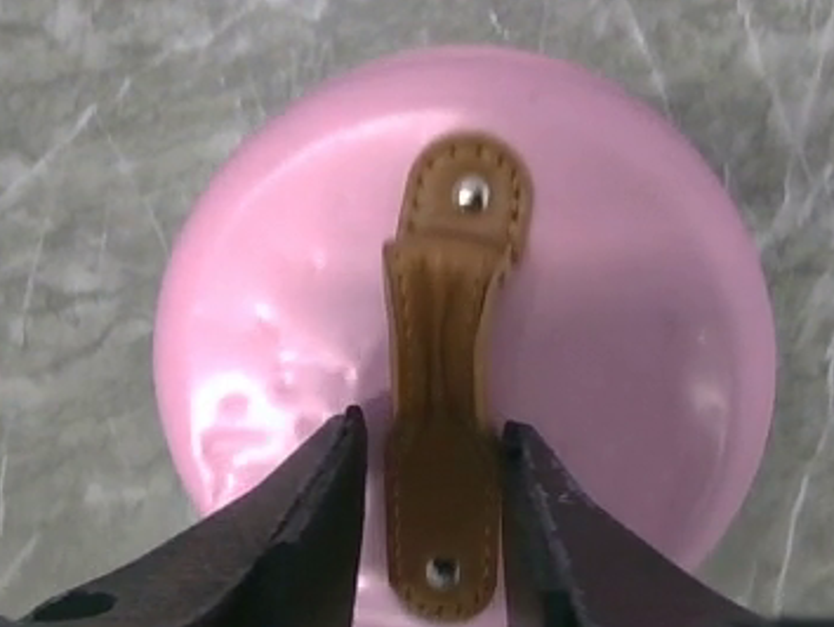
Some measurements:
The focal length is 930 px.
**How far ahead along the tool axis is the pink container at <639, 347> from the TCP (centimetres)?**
1.1 centimetres from the fingertips.

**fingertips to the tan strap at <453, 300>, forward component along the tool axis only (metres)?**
Looks like 0.011 metres.

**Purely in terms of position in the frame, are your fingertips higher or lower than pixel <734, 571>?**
In the frame, the fingertips appear higher than pixel <734, 571>.

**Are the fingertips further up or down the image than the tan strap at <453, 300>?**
The fingertips are further down in the image.

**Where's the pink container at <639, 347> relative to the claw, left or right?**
My answer: right.

